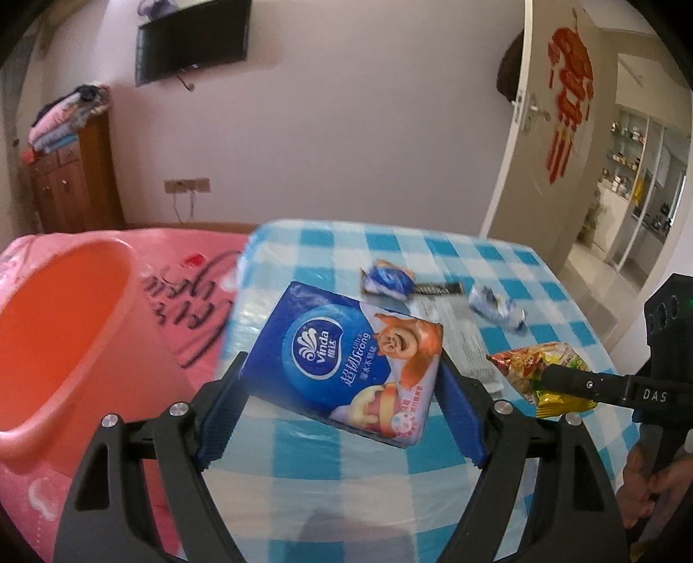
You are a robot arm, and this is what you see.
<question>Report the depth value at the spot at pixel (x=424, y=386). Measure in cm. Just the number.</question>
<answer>9.3</answer>
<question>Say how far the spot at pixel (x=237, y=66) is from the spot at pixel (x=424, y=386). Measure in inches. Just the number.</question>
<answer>61.1</answer>
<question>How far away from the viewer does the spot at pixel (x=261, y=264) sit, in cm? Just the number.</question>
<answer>37.4</answer>
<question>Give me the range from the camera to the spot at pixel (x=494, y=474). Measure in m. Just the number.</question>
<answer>0.045</answer>
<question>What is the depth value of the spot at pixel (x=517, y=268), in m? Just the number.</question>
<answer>0.455</answer>
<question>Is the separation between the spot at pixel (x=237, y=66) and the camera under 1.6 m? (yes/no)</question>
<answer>Yes</answer>
